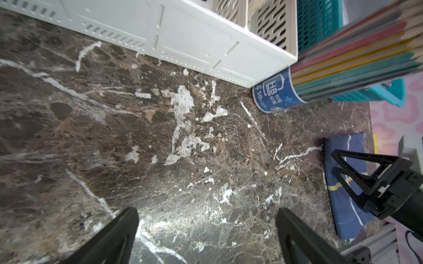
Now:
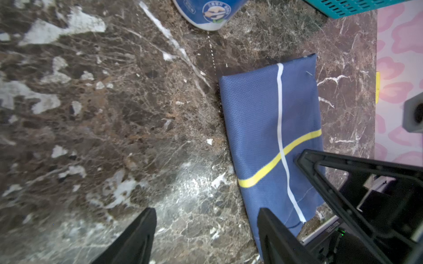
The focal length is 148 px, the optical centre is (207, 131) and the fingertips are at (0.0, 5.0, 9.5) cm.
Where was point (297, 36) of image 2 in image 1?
[313, 112]
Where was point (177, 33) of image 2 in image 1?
[254, 114]
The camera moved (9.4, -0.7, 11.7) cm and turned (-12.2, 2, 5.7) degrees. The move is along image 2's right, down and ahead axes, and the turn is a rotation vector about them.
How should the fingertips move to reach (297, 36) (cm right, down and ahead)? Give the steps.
Same point in image 1: (313, 112)
Lens distortion: small, but non-square pixels can throw off triangulation
Estimated depth ≈ 22.0 cm
Right of the camera ≈ 13.5 cm
Down from the camera ≈ -13.3 cm
From the fingertips = (right, down, depth) - fingertips = (13.5, -13.3, 22.0) - (0.0, 5.0, 9.5) = (13.5, -18.3, 12.5) cm
Is that point where the fingertips would close? no
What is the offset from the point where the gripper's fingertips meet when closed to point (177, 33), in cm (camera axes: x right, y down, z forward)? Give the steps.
Same point in image 1: (254, 114)
Lens distortion: small
Corrected for the turn = (254, 114) rotated by (12.2, -2, -5.7) degrees = (247, 77)
Shift in x = 247 - 177 = 70 px
Pixels from centre = 247 - 207 = 40 px
Depth = (focal length × move right - pixels from centre × move ahead) / shift = (148 × 9.4 - 40 × 11.7) / 70 = (1391.2 - 468) / 70 = 923.2 / 70 = 13.2 cm
Right of the camera ≈ -2.6 cm
Down from the camera ≈ -8.2 cm
From the fingertips = (right, down, depth) - fingertips = (-2.6, -8.2, 13.2) - (0.0, 5.0, 9.5) = (-2.6, -13.2, 3.7) cm
Is that point where the fingertips would close? no
